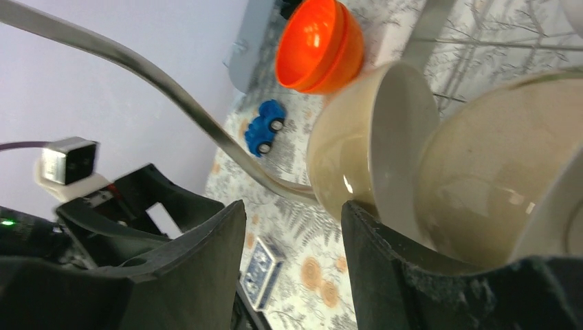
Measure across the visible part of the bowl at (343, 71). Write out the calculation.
Real size ≈ 8.6 cm
Edges: (322, 93), (357, 22)
Size in the image = √((357 − 322)² + (93 − 22)²) = 79 px
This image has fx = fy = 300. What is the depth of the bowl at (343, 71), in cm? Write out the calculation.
Depth = focal length × real size / size in the image = 300 × 8.6 / 79 = 32.7 cm
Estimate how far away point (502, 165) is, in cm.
9.4
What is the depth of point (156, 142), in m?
0.715
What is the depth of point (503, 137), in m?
0.097
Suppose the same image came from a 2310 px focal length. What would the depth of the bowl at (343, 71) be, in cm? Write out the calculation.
Depth = focal length × real size / size in the image = 2310 × 8.6 / 79 = 251.5 cm
